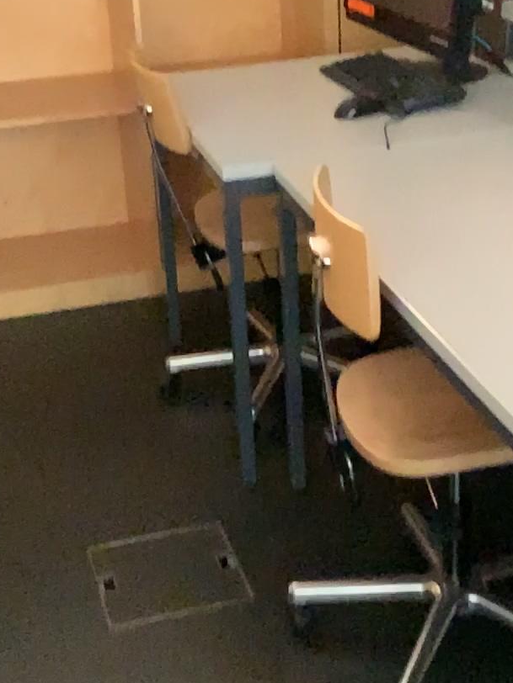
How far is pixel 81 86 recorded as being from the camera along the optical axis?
3.82m

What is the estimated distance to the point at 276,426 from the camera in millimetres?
2855

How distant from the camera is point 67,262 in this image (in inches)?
158

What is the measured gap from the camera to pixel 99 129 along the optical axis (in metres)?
4.10

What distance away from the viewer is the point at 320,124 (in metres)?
2.87

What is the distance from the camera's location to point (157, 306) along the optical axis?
375cm

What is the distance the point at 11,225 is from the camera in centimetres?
412

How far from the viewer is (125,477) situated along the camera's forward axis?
3005mm
